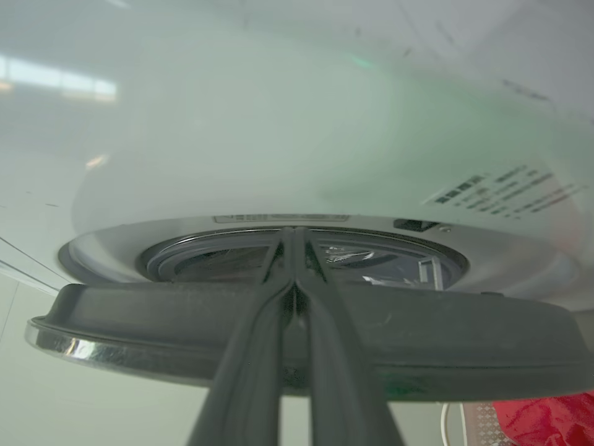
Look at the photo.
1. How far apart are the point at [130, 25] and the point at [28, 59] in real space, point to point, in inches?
1.2 inches
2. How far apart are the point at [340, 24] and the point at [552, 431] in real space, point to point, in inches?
24.2 inches
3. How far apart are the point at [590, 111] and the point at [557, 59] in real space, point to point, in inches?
0.9 inches
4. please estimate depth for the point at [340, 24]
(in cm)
6.2 centimetres
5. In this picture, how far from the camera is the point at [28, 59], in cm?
6.7 centimetres
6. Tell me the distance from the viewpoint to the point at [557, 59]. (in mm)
71 millimetres
